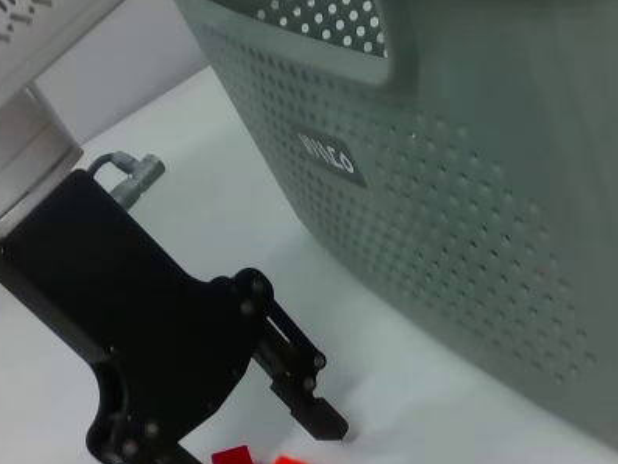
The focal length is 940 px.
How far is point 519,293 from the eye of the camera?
290mm

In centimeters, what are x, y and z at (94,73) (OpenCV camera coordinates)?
(-17.4, -12.8, 77.7)

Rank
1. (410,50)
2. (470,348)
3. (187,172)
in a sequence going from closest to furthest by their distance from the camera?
(410,50) → (470,348) → (187,172)

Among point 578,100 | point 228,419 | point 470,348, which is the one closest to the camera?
point 578,100

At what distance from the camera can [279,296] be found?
1.609ft

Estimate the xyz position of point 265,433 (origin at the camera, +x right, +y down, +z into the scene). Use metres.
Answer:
(-0.019, 0.089, 0.414)

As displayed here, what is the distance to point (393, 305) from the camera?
42.4 centimetres

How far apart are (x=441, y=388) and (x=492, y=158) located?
0.531ft

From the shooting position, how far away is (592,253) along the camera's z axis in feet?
0.791

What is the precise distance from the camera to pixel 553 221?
24.5cm

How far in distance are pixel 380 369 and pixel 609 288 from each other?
0.180m

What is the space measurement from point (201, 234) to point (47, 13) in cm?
33.0

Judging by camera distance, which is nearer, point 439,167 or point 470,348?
point 439,167

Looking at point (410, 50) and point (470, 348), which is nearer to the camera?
point (410, 50)

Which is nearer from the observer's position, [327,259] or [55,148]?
[55,148]

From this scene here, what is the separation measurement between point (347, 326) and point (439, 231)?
0.479 feet

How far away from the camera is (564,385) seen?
31.0 cm

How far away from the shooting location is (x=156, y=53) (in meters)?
0.793

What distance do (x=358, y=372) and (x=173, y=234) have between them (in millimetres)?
214

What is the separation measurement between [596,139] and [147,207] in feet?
1.515

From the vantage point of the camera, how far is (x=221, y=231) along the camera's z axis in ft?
1.873

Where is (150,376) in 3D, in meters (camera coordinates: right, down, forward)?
(-0.052, 0.047, 0.311)

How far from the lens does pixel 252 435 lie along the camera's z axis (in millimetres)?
417
